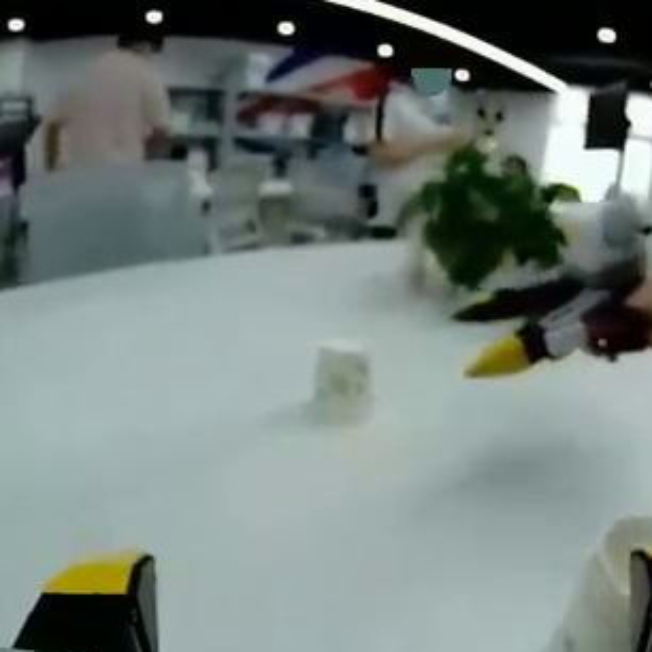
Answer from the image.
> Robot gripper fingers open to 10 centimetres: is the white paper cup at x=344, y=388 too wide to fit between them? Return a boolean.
False
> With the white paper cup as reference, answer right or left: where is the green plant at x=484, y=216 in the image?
right
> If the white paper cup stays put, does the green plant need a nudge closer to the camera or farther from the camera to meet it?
closer
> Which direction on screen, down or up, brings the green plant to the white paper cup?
down
